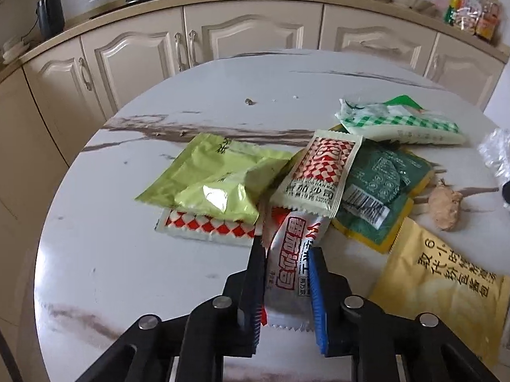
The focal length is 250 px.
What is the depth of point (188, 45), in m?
0.635
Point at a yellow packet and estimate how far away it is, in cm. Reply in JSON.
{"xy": [437, 279], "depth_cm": 11.9}
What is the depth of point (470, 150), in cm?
21.7
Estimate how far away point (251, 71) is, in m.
0.289
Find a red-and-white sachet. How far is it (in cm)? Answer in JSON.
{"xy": [290, 271], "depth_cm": 11.4}
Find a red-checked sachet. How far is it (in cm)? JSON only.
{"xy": [320, 171], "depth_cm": 15.5}
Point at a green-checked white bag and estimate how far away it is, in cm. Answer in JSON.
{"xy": [401, 123], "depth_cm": 20.2}
